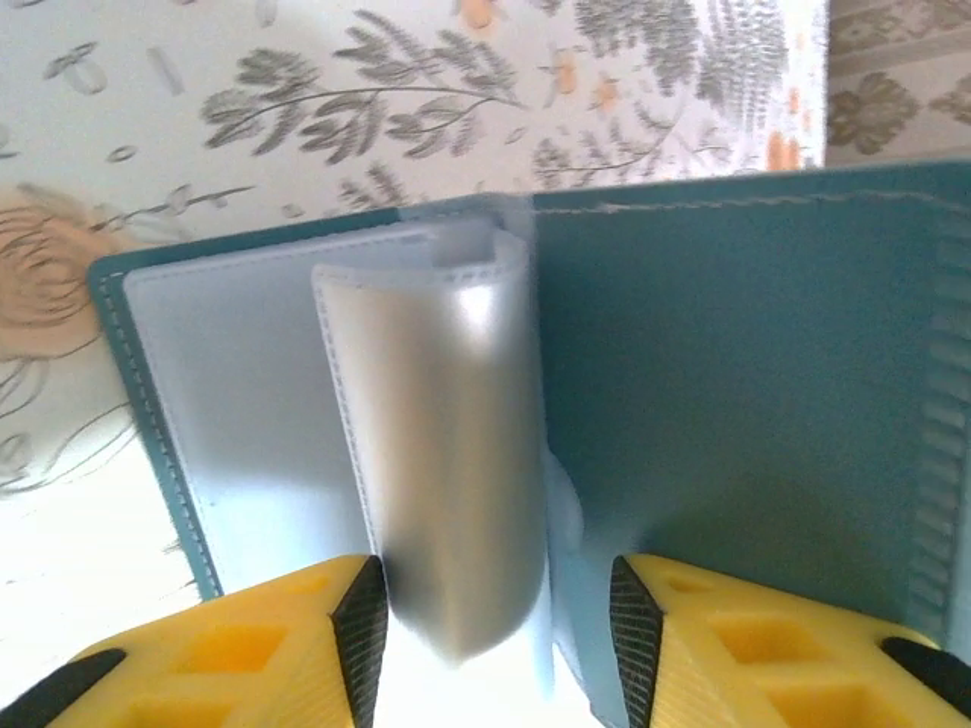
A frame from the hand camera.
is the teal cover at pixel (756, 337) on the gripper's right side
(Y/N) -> Y
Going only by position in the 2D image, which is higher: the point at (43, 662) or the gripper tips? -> the gripper tips
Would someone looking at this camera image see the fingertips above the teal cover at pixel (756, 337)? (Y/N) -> N
